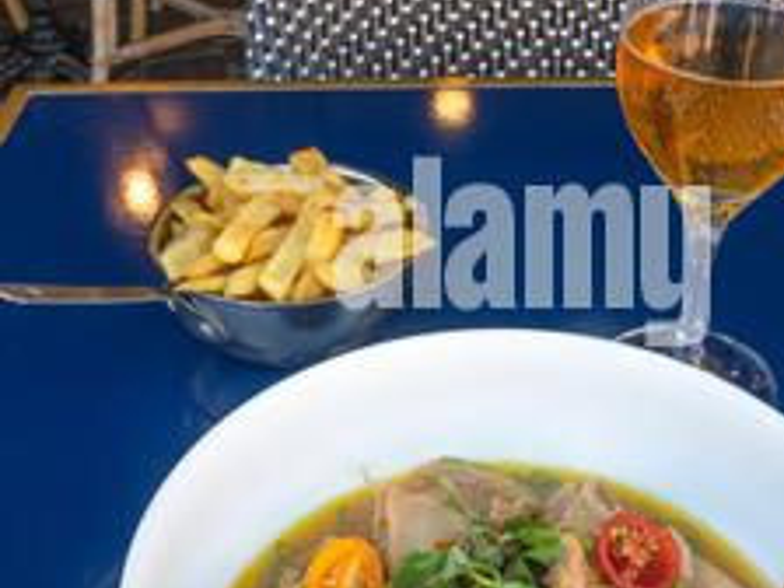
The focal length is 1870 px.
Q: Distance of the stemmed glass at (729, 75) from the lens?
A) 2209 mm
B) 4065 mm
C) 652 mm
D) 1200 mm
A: C
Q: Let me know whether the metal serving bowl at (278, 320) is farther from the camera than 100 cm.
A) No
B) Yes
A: A
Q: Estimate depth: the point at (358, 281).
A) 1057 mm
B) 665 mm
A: B
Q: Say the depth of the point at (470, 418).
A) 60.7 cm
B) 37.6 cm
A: A
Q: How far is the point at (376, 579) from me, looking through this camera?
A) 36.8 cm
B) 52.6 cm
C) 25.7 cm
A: B
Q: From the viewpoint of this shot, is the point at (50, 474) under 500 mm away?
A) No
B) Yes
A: A
